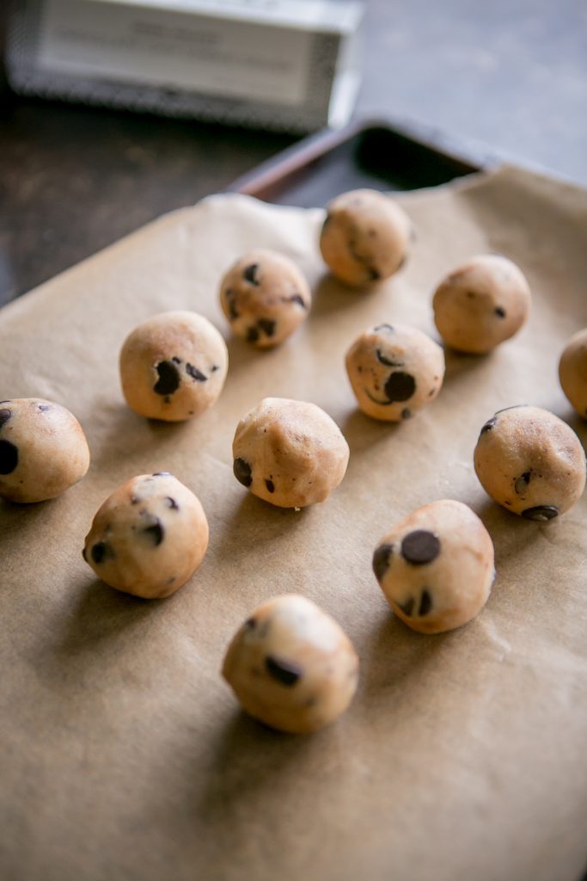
What depth does the camera see the cookie dough ball at pixel 437,566 at?
(A) 0.316 metres (B) 0.145 metres
Answer: (A)
How far does the camera sit from the spot at pixel 578,728?
(A) 0.304 metres (B) 0.618 metres (C) 0.150 metres (D) 1.254 metres
Answer: (A)
I need to know: is the spot at pixel 76,598 nearer the camera than the spot at pixel 327,327 is?
(A) No (B) Yes
Answer: (B)
If you stretched a string from the cookie dough ball at pixel 437,566 straight to the spot at pixel 327,327, how long would it be?
(A) 0.061 metres (B) 0.122 metres
Answer: (B)
How far is the spot at pixel 412,363 from where the picture was taken?
(A) 0.591 metres (B) 0.942 metres (C) 0.371 metres (D) 0.233 metres
Answer: (C)
So how far is the spot at pixel 578,728 from the spot at pixel 76,598?
(A) 0.081 metres (B) 0.136 metres
Answer: (B)
